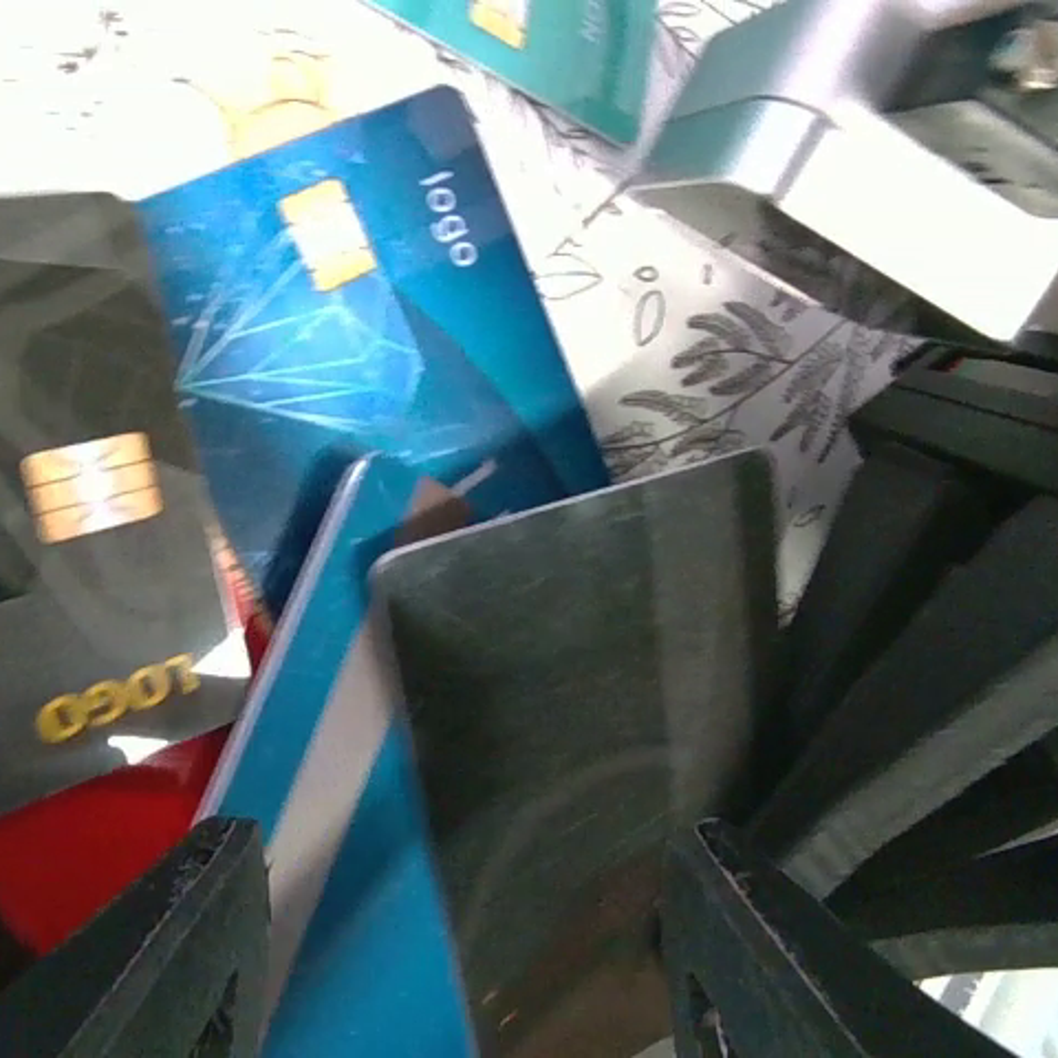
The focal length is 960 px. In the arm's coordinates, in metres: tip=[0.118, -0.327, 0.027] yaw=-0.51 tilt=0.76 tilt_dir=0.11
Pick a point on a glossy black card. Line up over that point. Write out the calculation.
Glossy black card: pixel (587, 611)
Where the gripper would land: (372, 822)
Error right in the image ≈ 0.028 m
Error up in the image ≈ 0.022 m
Image right, in the arm's axes = (cos(yaw), sin(yaw)) = (cos(-0.51), sin(-0.51)) = (0.873, -0.488)
Image up, in the arm's axes = (-sin(yaw), cos(yaw)) = (0.488, 0.873)
Move = error right × image right + error up × image up = 0.028 × (0.873, -0.488) + 0.022 × (0.488, 0.873) = (0.035, 0.006) m
New position = tip + move = (0.118, -0.327) + (0.035, 0.006) = (0.153, -0.321) m
Length of the move = √(0.035² + 0.006²) = 0.036 m
Lined up before moving (within 0.02 m)? 0.036 ≥ 0.02, so no
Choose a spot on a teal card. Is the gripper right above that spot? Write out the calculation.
Teal card: pixel (567, 49)
Where the gripper would land: (372, 822)
Error right in the image ≈ 0.033 m
Error up in the image ≈ 0.097 m
Image right, in the arm's axes = (cos(yaw), sin(yaw)) = (cos(-0.51), sin(-0.51)) = (0.873, -0.488)
Image up, in the arm's axes = (-sin(yaw), cos(yaw)) = (0.488, 0.873)
Move = error right × image right + error up × image up = 0.033 × (0.873, -0.488) + 0.097 × (0.488, 0.873) = (0.076, 0.069) m
New position = tip + move = (0.118, -0.327) + (0.076, 0.069) = (0.194, -0.258) m
Length of the move = √(0.076² + 0.069²) = 0.103 m
Lined up (within 0.02 m)? 0.103 ≥ 0.02, so no
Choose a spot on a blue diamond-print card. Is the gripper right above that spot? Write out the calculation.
Blue diamond-print card: pixel (360, 329)
Where the gripper would land: (372, 822)
Error right in the image ≈ 0.001 m
Error up in the image ≈ 0.056 m
Image right, in the arm's axes = (cos(yaw), sin(yaw)) = (cos(-0.51), sin(-0.51)) = (0.873, -0.488)
Image up, in the arm's axes = (-sin(yaw), cos(yaw)) = (0.488, 0.873)
Move = error right × image right + error up × image up = 0.001 × (0.873, -0.488) + 0.056 × (0.488, 0.873) = (0.028, 0.048) m
New position = tip + move = (0.118, -0.327) + (0.028, 0.048) = (0.146, -0.279) m
Length of the move = √(0.028² + 0.048²) = 0.056 m
Lined up (within 0.02 m)? 0.056 ≥ 0.02, so no
